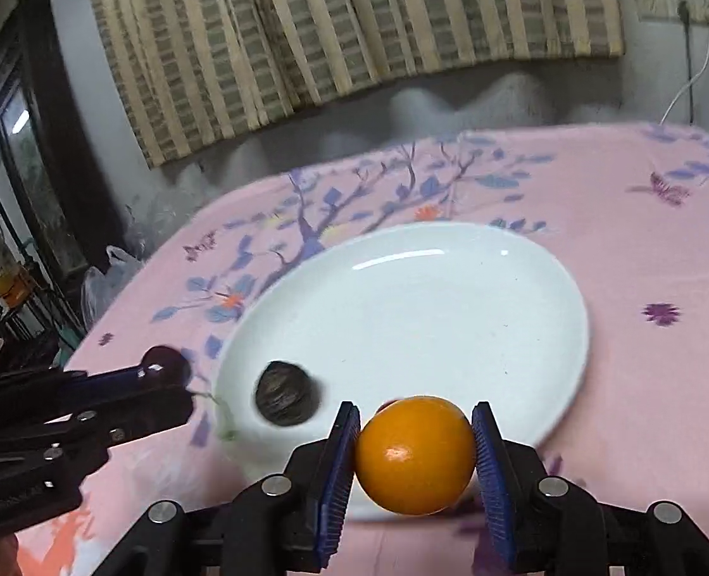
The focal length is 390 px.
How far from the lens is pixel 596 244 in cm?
28.1

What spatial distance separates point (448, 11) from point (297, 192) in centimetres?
55.9

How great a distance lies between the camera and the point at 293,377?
0.246 metres

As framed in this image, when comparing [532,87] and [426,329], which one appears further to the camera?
[532,87]

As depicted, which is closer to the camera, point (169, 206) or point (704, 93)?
point (704, 93)

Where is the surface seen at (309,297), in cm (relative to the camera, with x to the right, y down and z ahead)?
(-3.9, 0.8, 33.8)

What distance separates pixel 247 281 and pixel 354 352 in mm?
200

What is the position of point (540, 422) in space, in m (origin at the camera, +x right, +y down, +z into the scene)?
(0.085, 0.062, 0.157)

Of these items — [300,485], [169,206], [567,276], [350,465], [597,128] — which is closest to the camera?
[300,485]

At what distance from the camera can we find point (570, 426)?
0.578 feet

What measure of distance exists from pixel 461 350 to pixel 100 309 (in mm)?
1263

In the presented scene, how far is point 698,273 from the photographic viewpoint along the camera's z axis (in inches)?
8.24

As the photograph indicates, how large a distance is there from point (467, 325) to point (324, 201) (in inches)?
12.36

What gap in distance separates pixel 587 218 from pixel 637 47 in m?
0.766

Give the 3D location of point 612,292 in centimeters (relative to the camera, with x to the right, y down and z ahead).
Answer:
(18.3, 0.1, 23.6)

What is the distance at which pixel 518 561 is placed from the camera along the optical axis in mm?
54

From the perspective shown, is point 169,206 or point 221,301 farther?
point 169,206

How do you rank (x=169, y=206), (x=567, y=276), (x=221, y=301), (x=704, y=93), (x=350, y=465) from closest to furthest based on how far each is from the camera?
(x=350, y=465)
(x=567, y=276)
(x=221, y=301)
(x=704, y=93)
(x=169, y=206)

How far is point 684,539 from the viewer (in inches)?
1.57

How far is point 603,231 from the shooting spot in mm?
292

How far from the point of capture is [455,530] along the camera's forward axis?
157 millimetres

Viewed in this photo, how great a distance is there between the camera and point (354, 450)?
0.349 feet

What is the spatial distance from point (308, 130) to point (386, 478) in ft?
3.562
